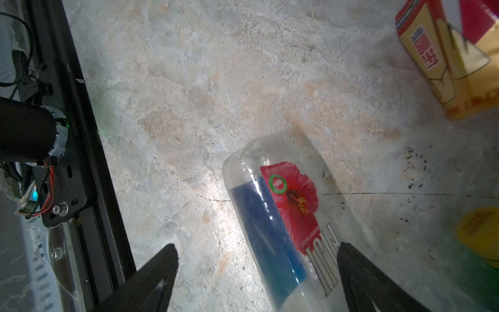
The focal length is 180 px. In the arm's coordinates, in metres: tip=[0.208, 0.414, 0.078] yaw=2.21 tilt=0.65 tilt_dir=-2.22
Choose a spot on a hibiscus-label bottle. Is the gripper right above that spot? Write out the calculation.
Hibiscus-label bottle: pixel (283, 216)
Where the gripper would land: (260, 242)
Gap right in the picture ≈ 0.016 m
Gap up in the picture ≈ 0.016 m
Picture right, in the arm's axes = (cos(yaw), sin(yaw)) = (cos(2.21), sin(2.21)) = (-0.597, 0.803)
Picture up, in the arm's axes = (-sin(yaw), cos(yaw)) = (-0.803, -0.597)
Move = gap right · picture right + gap up · picture up = 0.016 · (-0.597, 0.803) + 0.016 · (-0.803, -0.597) = (-0.022, 0.003) m
Goal = tip + move = (0.208, 0.414) + (-0.022, 0.003) = (0.186, 0.417) m
Distance to move = √((-0.022)² + 0.003²) = 0.022 m
Lined up (within 0.02 m)? 0.022 ≥ 0.02, so no
